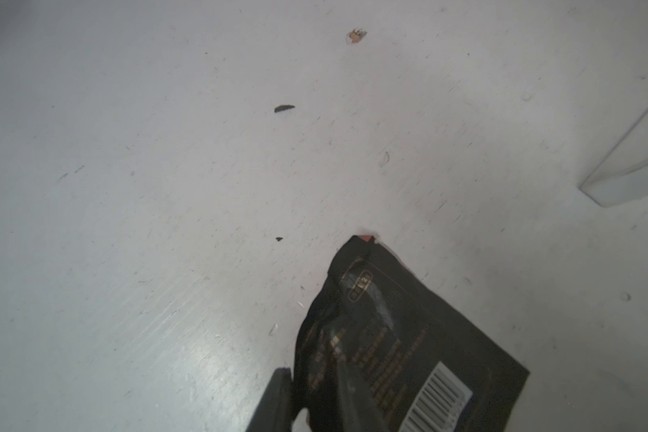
Question: Distance from the end of the fingers to the black barcode sachet seen at (413, 345), please. Tell me briefly.
Answer: I'd put it at 47 mm.

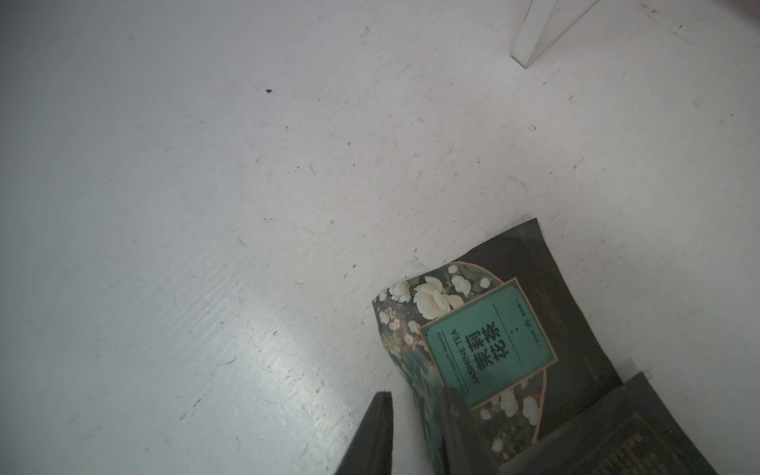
Question: Distance from the end of the fingers to the jasmine sachet seen at (489, 341), please. Tell me briefly.
Answer: I'd put it at 47 mm.

